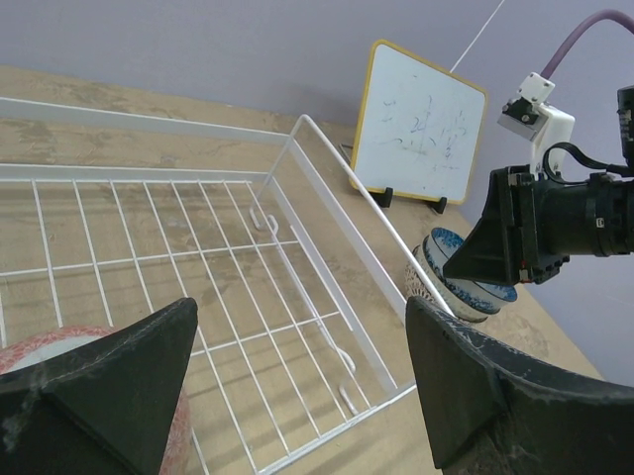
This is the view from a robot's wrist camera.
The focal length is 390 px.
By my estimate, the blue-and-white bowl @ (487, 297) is 39.1 cm from the camera.
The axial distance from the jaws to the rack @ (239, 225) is 22.1 cm.
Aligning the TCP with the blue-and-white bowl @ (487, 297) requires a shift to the right.
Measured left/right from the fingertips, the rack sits 8.2 cm left.
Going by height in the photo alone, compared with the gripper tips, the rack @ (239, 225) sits higher.
